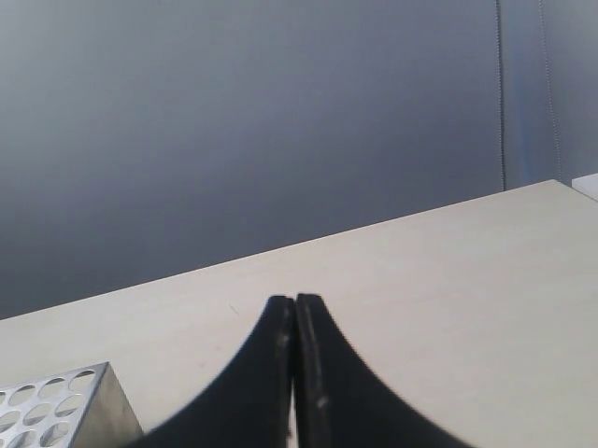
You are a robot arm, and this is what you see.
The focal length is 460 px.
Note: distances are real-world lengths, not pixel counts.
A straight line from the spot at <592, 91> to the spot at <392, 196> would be 0.412m long.
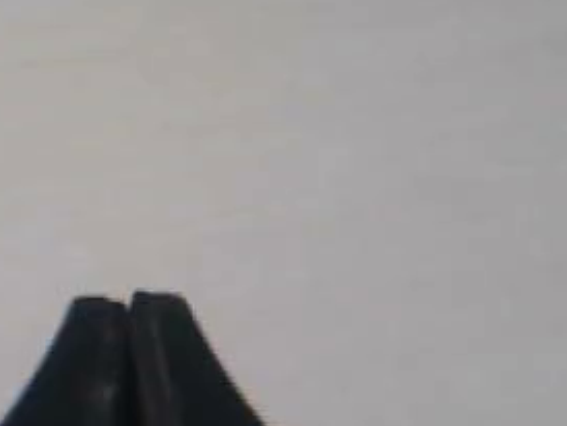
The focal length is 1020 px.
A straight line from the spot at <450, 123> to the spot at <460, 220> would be 0.062m long.
